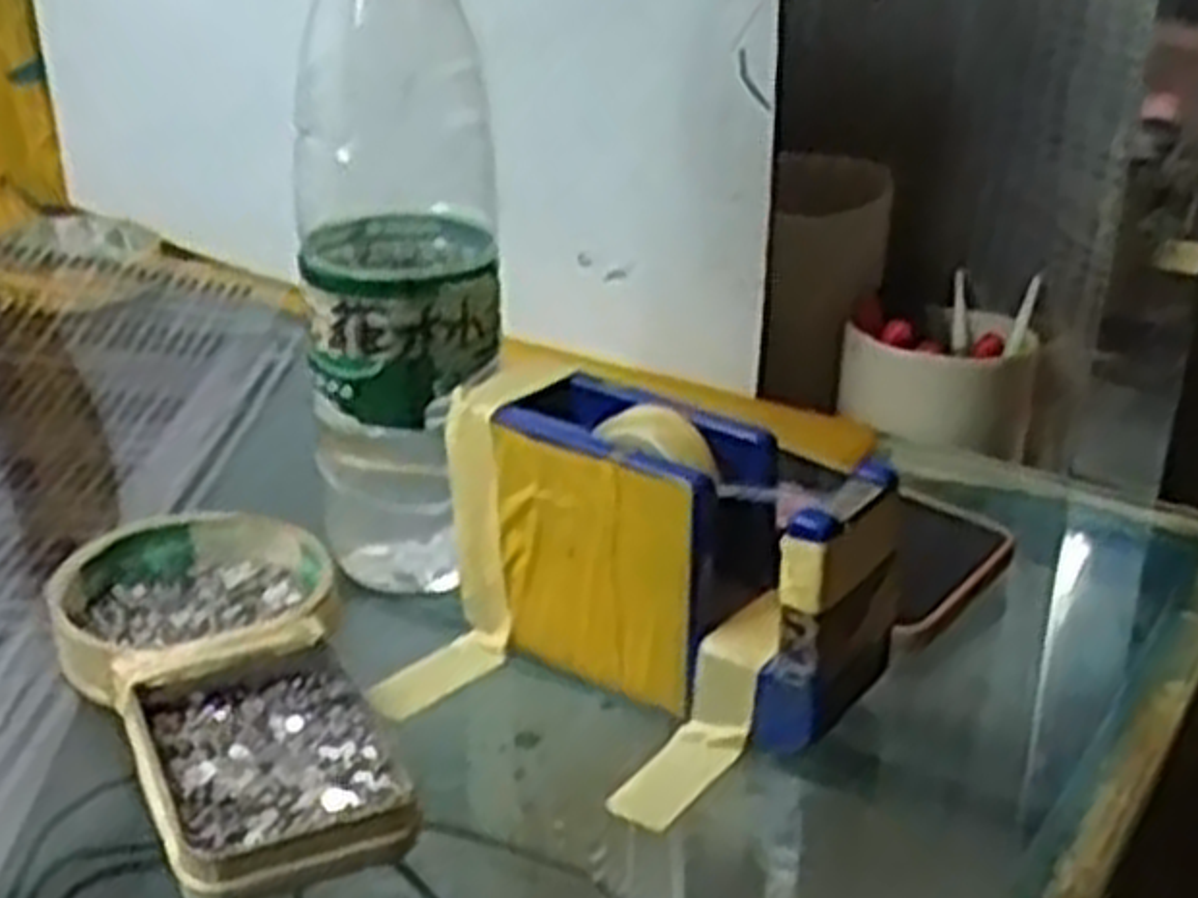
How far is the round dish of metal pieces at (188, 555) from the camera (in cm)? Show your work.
Edge pixels: (55, 652), (322, 542)
True span ≈ 9.1 cm
Apparent span = √((322 − 55)² + (652 − 542)²) = 289 px
Focal length ≈ 1550 px
Distance from the camera = focal length × true span ÷ apparent span = 1550 × 9.1 ÷ 289 = 48.8 cm
